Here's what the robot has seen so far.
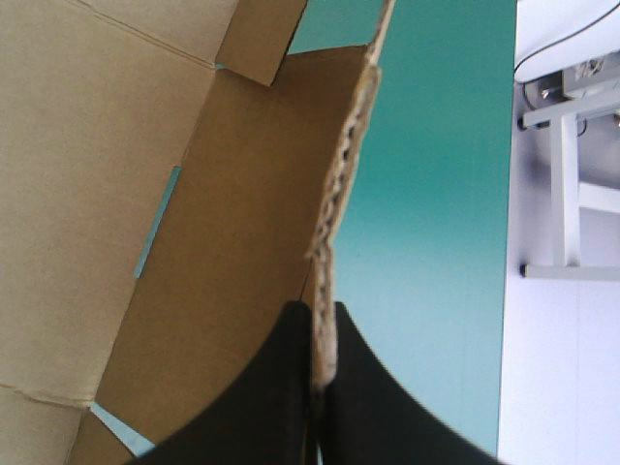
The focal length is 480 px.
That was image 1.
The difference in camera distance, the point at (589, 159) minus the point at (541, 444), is 22.2 cm.
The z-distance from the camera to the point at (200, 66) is 28.4 cm.
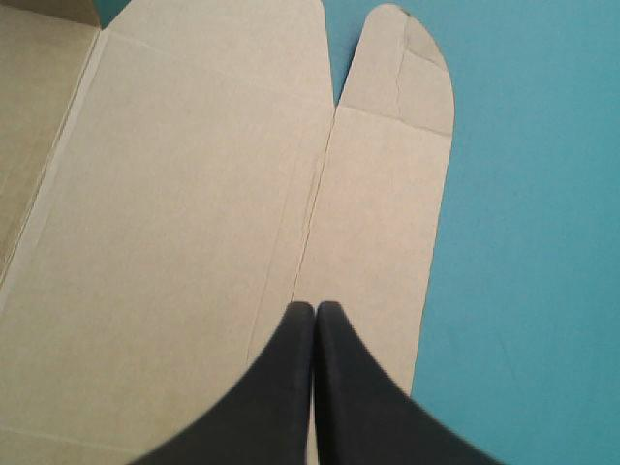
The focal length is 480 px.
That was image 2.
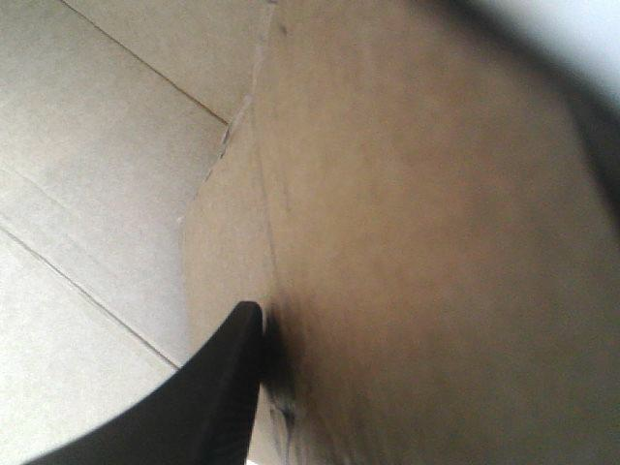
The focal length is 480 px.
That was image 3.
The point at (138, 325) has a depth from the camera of 20.6 cm.
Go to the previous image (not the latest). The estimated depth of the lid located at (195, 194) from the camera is 34.9 cm.
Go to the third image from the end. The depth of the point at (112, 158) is 26.2 cm.
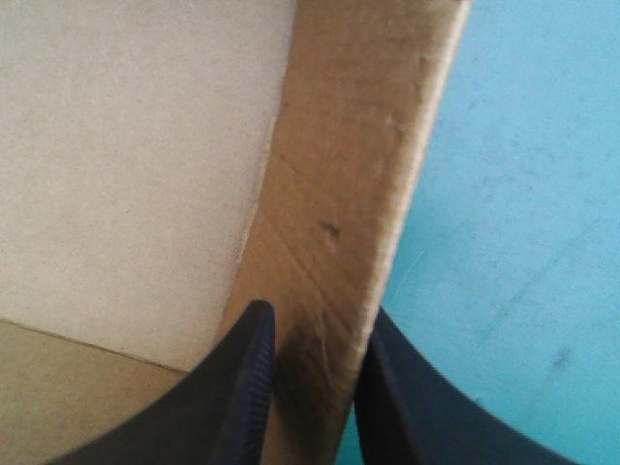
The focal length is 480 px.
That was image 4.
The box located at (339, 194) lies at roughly 10.8 cm from the camera.
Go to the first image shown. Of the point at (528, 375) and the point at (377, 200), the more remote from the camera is the point at (528, 375).
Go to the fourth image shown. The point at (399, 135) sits 8.8 cm from the camera.
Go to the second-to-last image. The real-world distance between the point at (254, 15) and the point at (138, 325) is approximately 15.4 cm.
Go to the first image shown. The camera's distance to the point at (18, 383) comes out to 23.8 cm.
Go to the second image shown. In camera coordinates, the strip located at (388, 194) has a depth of 37.7 cm.
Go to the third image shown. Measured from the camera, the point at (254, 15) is 23.5 cm away.
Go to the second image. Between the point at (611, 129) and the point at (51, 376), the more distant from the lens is the point at (611, 129).
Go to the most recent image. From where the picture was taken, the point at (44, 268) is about 20.7 cm away.
